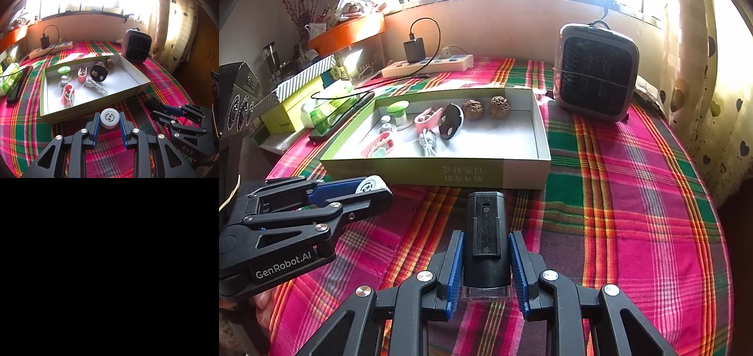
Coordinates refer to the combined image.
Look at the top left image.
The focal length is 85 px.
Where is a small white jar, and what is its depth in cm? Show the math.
Position in the image: (109, 119)
Edges: (109, 108), (109, 129)
Size in pixels = 129 - 108 = 21 px
True size ~ 2.9 cm
Distance = focal length * true size / size in pixels = 85 * 2.9 / 21 = 11.7 cm
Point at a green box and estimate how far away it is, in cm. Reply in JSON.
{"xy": [87, 109], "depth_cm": 13.9}
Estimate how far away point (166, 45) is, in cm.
55.9
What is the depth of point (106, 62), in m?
0.24
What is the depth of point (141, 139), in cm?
6.4
